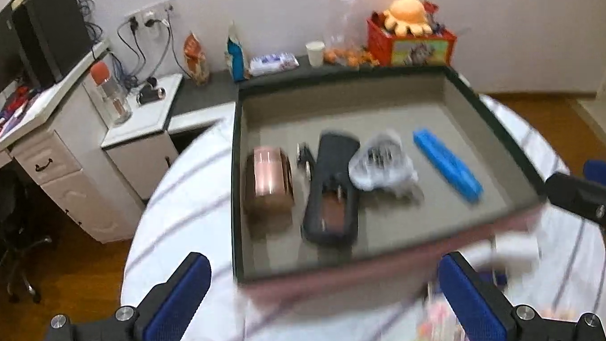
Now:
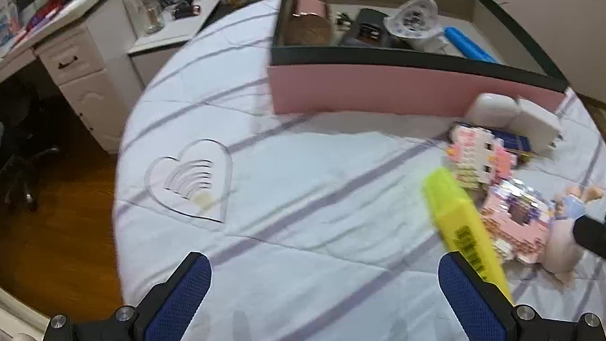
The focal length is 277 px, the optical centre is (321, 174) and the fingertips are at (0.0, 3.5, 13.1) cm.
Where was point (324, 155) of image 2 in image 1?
out of view
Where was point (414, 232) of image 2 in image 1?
out of view
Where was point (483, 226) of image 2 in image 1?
out of view
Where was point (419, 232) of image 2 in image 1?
out of view
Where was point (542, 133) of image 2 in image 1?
[519, 263]
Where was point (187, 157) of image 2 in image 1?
out of view
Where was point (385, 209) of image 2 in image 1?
out of view
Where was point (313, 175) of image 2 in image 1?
out of view
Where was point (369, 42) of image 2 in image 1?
[334, 211]
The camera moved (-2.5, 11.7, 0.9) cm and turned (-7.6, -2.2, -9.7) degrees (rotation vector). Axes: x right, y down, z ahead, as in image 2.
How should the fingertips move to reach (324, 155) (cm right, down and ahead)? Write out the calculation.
Same point in image 1: out of view, so can't triangulate
Depth by eye ≈ 18.9 cm
Right of the camera = (x - centre x) · depth / focal length = (324 - 321) · 18.9 / 277 = 0.2 cm
Down from the camera = (y - centre y) · depth / focal length = (155 - 174) · 18.9 / 277 = -1.3 cm
From the fingertips = (right, down, depth) - fingertips = (0.2, -1.3, 18.9) - (0.0, 3.5, 13.1) = (0.2, -4.8, 5.8) cm
Would closing now pinch that exact spot? no
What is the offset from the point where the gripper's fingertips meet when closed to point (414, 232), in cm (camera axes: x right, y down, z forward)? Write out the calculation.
Same point in image 1: out of view, so can't triangulate
Depth by eye ≈ 16.0 cm
Right of the camera ≈ 5.7 cm
Down from the camera ≈ 3.5 cm
From the fingertips = (right, down, depth) - fingertips = (5.7, 3.5, 16.0) - (0.0, 3.5, 13.1) = (5.7, 0.0, 2.9) cm
Would closing now pinch that exact spot? no
